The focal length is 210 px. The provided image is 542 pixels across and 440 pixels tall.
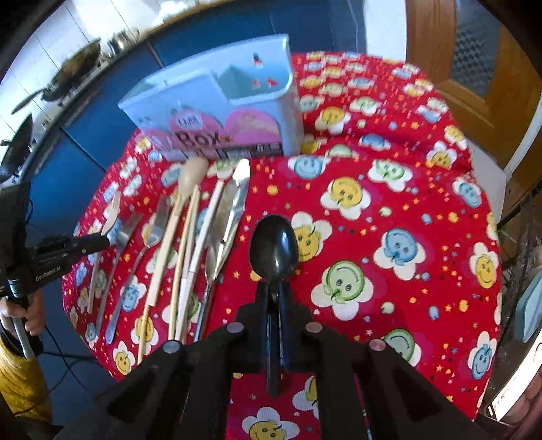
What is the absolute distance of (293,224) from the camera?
0.157m

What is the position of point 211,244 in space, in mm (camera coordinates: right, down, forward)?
(-48, 7, 163)

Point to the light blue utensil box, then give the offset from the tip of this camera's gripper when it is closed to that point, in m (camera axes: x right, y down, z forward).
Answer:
(217,112), offset (-0.048, -0.143, 0.024)

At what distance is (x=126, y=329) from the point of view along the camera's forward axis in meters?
0.157

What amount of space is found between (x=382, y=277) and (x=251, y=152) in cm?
16.7

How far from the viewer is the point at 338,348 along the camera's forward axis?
0.062m

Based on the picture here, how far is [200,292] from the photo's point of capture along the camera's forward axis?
0.505 feet

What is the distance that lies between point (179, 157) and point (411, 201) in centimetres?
25.8

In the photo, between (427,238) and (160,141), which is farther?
(160,141)

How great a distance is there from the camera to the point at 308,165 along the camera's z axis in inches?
7.02

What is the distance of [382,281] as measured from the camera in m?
0.123

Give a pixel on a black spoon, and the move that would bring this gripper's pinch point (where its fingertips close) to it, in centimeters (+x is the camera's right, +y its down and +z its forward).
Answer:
(273, 247), offset (0.0, -2.9, -0.3)

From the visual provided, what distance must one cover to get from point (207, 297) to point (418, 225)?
171mm

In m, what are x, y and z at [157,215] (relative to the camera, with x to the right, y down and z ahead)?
(-0.125, -0.021, 0.202)

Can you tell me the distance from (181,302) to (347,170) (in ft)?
0.575

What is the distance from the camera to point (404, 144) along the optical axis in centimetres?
17.8

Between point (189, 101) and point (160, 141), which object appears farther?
point (160, 141)

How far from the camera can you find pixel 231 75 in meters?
0.163

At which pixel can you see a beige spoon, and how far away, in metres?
(190, 179), 0.198 metres

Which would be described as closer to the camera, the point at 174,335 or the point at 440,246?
the point at 440,246
